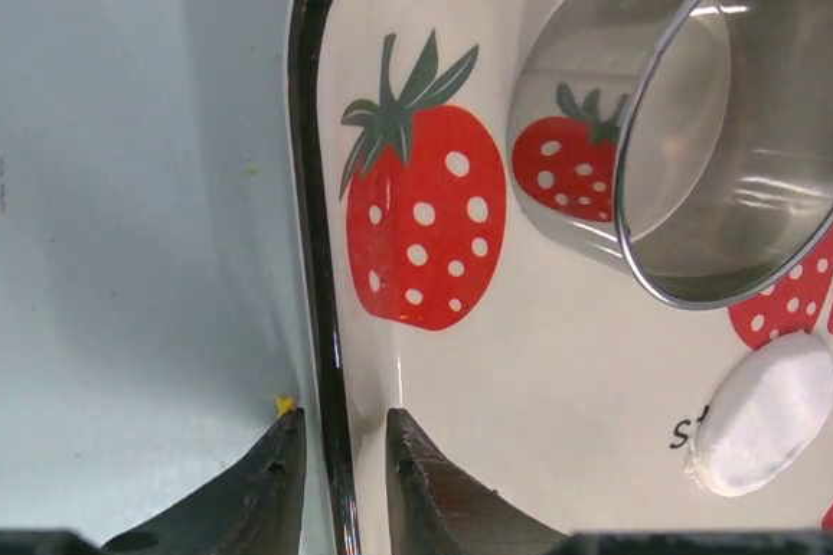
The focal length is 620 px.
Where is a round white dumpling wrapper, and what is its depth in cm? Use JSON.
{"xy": [773, 402], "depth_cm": 21.2}
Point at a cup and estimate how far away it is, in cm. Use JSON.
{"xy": [701, 107], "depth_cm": 14.8}
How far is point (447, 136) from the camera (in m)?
0.13
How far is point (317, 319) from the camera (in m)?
0.14
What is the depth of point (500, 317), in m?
0.16
